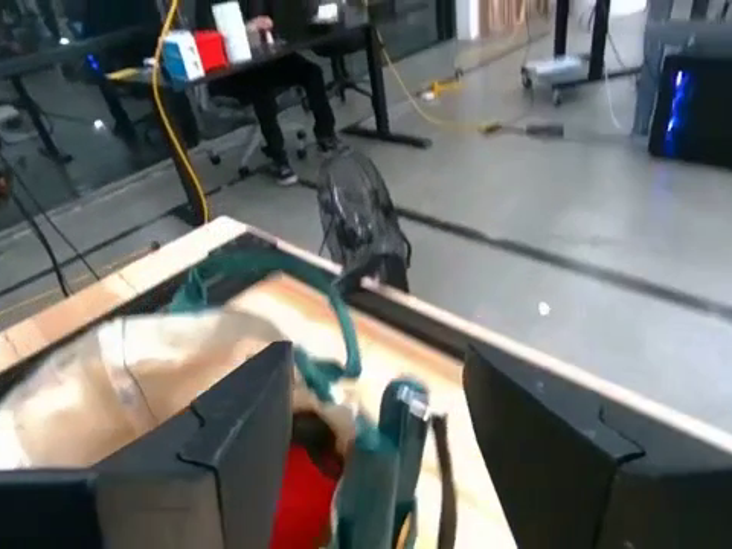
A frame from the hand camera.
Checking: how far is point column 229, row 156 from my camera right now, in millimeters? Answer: 3341
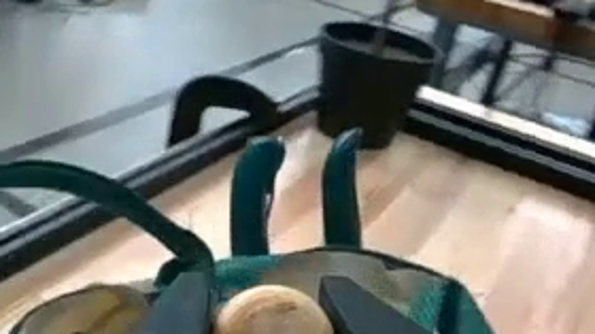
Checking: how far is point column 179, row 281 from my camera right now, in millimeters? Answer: 101
